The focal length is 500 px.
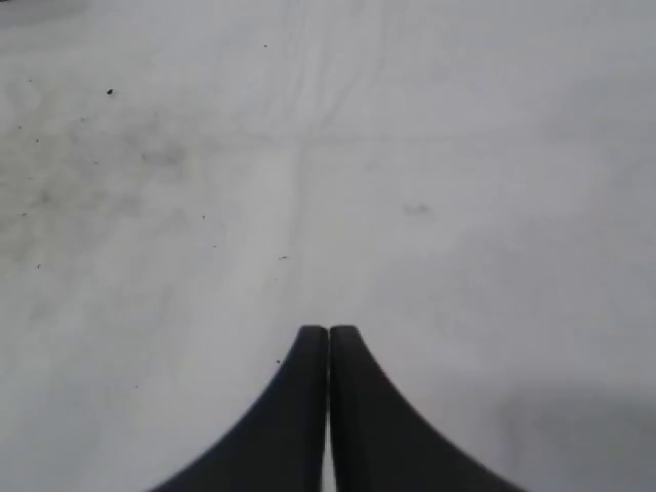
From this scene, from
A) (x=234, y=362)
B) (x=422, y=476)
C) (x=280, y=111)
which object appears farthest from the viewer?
(x=280, y=111)

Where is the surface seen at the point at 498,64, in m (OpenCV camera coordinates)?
(0.090, -0.085, 0.268)

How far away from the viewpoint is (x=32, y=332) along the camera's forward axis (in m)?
0.254

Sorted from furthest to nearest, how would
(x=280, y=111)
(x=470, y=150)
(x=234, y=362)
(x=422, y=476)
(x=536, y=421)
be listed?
1. (x=280, y=111)
2. (x=470, y=150)
3. (x=234, y=362)
4. (x=536, y=421)
5. (x=422, y=476)

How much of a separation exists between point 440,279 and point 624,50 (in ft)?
0.506

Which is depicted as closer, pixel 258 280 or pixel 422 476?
pixel 422 476

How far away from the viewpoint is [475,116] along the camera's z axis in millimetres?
258

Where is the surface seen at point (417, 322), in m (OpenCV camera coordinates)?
(0.039, 0.043, 0.220)

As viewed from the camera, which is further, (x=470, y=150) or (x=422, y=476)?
(x=470, y=150)

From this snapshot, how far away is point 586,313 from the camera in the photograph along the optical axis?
20.9 cm

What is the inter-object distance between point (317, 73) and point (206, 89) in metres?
0.067

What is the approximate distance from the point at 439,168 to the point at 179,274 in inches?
5.49

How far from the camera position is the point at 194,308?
0.796ft

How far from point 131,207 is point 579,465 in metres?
0.239

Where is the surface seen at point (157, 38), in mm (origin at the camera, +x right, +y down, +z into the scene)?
(-110, -119, 325)

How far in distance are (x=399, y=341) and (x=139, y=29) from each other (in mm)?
262

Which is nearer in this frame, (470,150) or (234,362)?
(234,362)

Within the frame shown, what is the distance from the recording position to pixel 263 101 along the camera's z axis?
28.7 centimetres

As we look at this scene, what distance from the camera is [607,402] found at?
19.4 cm

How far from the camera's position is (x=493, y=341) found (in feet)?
0.692

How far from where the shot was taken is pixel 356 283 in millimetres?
232

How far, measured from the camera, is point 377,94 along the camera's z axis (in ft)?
0.901

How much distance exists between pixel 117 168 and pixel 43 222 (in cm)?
4.9
